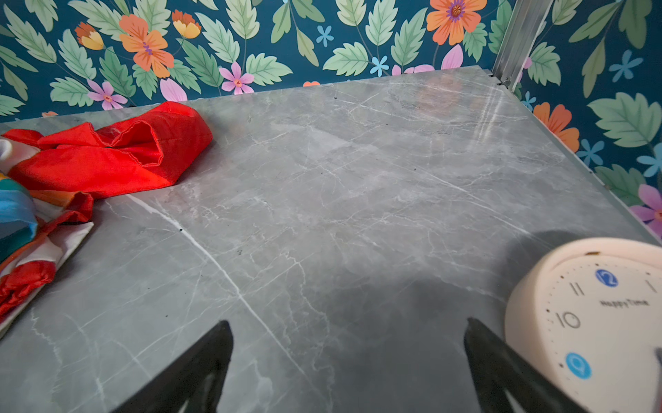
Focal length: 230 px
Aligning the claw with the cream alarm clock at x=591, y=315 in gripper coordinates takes 0.141 m to the right and 0.023 m down.
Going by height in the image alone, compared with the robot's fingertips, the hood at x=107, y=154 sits higher.
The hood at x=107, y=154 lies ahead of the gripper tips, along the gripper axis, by 0.176 m.
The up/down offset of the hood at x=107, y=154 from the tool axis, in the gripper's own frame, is 0.021 m up.
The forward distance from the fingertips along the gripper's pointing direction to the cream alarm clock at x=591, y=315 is 0.028 m.
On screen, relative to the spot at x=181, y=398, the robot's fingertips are higher.
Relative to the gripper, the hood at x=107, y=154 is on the left.
